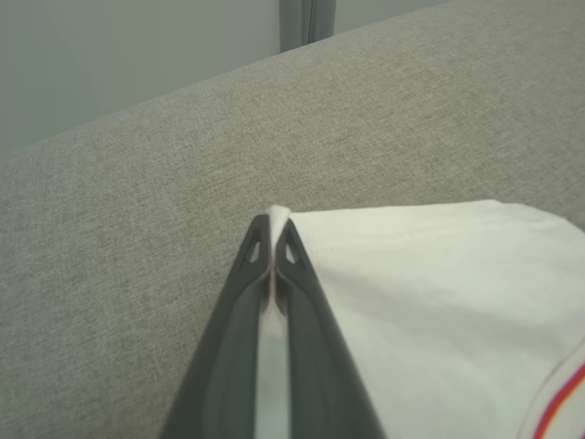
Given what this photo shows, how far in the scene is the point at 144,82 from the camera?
1.547 ft

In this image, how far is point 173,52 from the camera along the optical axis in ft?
1.491

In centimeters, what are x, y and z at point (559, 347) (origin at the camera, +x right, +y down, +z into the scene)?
(9.5, 4.6, 11.2)

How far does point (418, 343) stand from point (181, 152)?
0.139 m

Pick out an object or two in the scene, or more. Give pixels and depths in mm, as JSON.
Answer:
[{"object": "white sleeve", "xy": [421, 293], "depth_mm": 119}]

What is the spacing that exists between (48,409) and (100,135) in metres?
0.139

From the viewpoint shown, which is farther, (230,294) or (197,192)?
(197,192)

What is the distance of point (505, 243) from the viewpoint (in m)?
0.131

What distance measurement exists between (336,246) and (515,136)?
0.380ft

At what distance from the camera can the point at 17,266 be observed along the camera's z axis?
0.397ft

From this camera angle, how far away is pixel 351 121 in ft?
0.538

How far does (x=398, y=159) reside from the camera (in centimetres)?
15.2

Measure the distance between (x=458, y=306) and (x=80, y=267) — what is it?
0.155m

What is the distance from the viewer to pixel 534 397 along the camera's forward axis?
10.5 centimetres

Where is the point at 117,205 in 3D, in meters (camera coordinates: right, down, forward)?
(-0.086, -0.007, 0.137)

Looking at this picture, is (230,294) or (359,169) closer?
(230,294)

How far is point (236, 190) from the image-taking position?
0.465ft

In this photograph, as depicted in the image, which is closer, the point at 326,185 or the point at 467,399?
the point at 467,399
